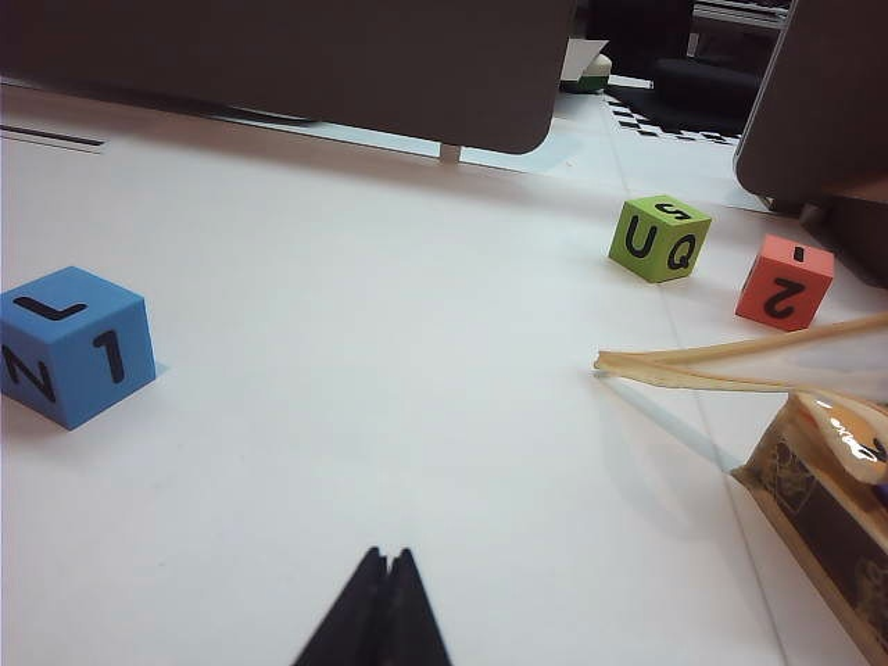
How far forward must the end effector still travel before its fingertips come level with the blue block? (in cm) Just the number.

17.2

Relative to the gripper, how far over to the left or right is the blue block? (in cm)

left: 16.3

